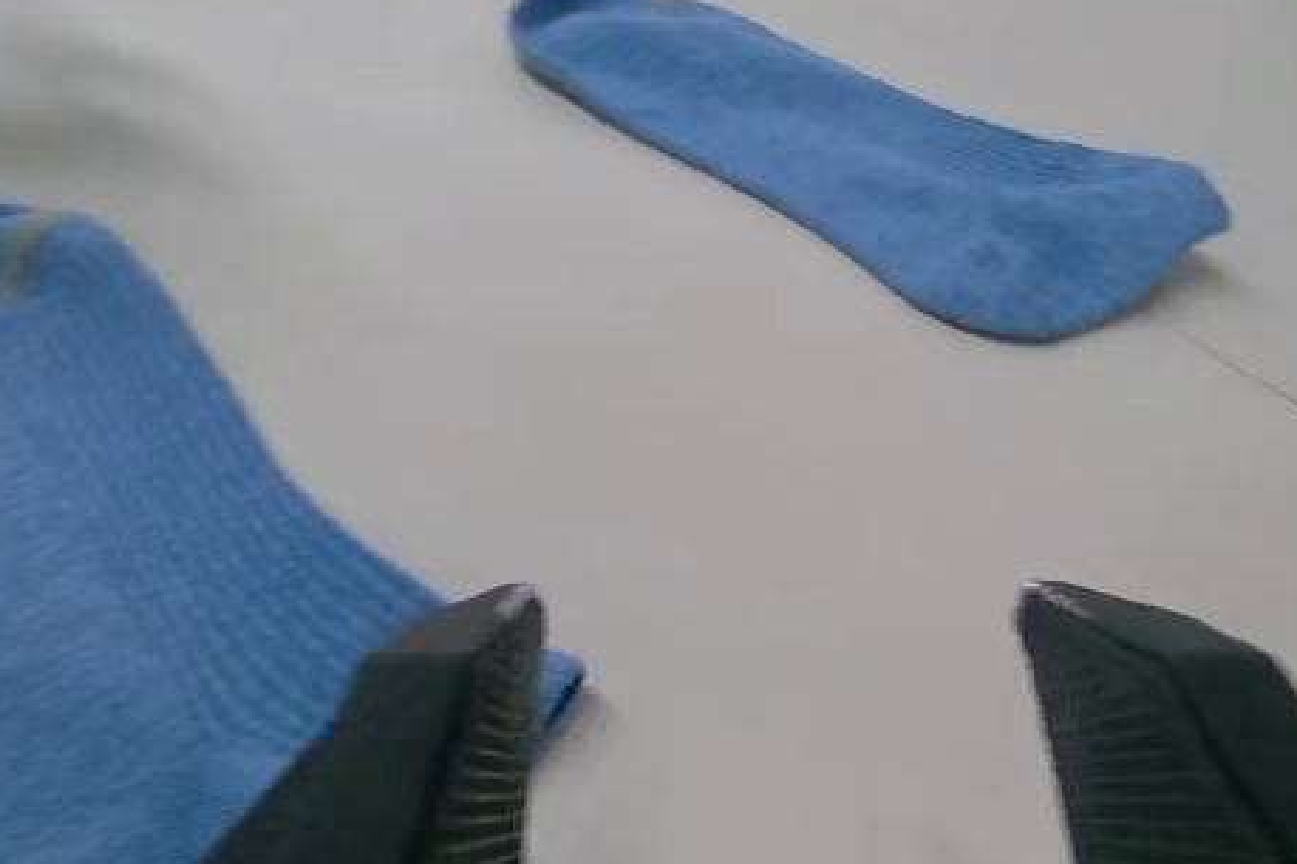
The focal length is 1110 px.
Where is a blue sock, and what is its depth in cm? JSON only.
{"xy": [1015, 236], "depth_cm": 27.6}
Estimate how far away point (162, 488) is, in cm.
20.6
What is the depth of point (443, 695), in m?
0.07
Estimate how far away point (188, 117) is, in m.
0.30
